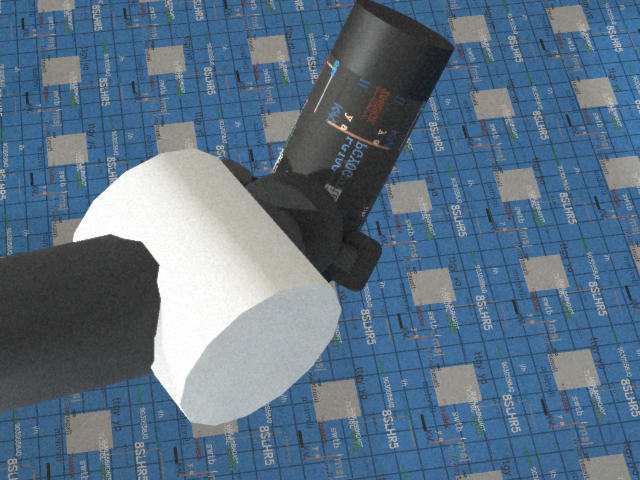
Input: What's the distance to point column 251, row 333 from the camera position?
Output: about 805 millimetres
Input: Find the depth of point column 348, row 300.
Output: about 2246 millimetres
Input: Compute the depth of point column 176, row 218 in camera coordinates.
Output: about 820 millimetres
